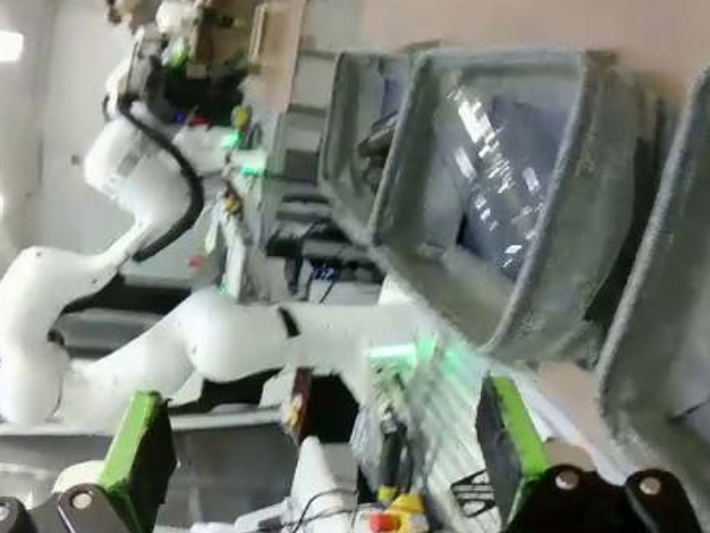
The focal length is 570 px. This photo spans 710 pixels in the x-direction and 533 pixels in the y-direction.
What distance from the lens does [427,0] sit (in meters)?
0.73

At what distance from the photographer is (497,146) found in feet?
1.82

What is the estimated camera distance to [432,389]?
0.94 metres

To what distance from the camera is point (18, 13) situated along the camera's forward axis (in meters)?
3.67

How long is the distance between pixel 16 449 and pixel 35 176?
296.3 cm

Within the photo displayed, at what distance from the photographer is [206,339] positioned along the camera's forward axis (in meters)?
0.87

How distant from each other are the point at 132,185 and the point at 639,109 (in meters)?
0.71

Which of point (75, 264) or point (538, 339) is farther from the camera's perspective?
point (75, 264)

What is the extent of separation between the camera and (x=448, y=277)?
55.6 cm

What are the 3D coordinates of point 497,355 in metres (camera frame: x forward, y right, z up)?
(0.374, 0.095, -0.059)

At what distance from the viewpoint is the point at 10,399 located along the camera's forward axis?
2.484 feet

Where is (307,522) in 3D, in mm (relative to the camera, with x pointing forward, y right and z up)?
(1063, -87, -511)

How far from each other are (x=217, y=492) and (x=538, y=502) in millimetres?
3948

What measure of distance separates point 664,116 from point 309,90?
2364 millimetres

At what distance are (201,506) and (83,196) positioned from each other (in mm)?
3370

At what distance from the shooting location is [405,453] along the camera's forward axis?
3.162 ft

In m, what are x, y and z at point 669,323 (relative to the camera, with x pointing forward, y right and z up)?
(0.319, 0.196, -0.037)

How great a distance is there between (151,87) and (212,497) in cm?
343.4

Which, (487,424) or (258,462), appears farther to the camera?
(258,462)

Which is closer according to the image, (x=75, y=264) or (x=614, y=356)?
(x=614, y=356)

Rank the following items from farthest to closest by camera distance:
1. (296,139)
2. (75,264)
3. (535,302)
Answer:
(296,139), (75,264), (535,302)

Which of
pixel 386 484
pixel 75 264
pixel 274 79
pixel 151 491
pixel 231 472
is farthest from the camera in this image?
pixel 231 472

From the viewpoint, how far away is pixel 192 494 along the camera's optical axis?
140.01 inches
